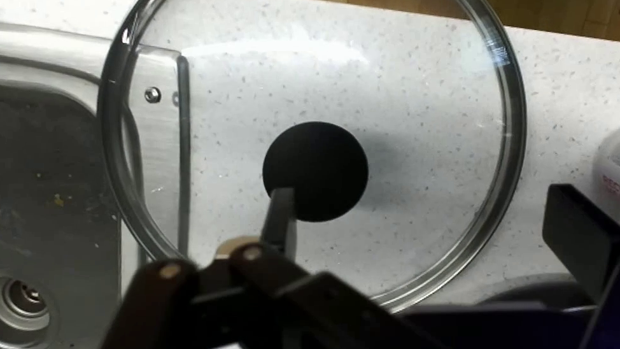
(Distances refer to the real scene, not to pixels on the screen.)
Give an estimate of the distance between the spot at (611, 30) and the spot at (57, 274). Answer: Close to 1174 millimeters.
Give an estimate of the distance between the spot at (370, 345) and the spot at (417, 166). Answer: Close to 255 millimeters.
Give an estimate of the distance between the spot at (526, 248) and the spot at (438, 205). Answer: Close to 77 millimeters.
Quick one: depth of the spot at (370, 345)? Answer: I'd say 78 millimeters.
